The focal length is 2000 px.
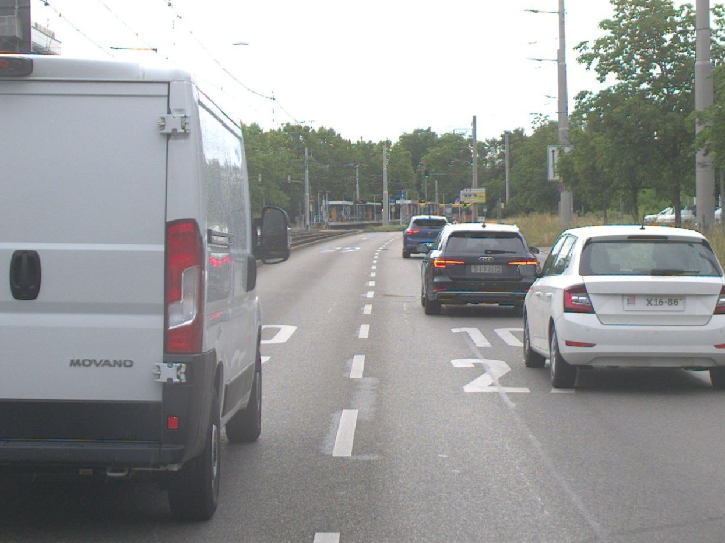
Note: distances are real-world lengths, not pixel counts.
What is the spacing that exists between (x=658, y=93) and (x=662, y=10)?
7.92 feet

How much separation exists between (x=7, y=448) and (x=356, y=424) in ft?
19.8

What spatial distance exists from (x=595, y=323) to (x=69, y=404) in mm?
9009

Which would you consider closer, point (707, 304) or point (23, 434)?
point (23, 434)

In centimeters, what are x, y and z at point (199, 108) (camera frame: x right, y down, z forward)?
(-71, -71, 866)

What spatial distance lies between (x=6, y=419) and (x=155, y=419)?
0.62m

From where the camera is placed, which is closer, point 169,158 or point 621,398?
point 169,158

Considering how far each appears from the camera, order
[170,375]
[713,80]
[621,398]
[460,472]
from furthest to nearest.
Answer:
[713,80] > [621,398] > [460,472] > [170,375]

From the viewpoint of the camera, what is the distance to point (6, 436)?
822 centimetres

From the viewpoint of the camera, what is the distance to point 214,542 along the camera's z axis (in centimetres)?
902

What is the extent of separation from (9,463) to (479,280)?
21.4 metres

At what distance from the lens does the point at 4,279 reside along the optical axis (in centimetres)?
820

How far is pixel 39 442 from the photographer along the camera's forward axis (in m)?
8.22

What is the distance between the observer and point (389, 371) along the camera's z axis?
62.0 ft

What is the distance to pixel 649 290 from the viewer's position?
16.6 meters

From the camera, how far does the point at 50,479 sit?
26.8ft

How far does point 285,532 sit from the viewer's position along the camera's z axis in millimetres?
9473

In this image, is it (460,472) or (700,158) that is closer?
(460,472)

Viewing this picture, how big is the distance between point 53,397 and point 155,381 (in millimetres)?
437

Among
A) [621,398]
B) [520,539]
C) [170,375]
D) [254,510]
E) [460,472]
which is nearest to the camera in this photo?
[170,375]

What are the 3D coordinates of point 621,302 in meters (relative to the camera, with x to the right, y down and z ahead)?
(2.15, 0.26, 16.65)

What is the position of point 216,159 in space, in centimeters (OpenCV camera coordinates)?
(-68, -52, 929)

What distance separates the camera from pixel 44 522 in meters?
8.56
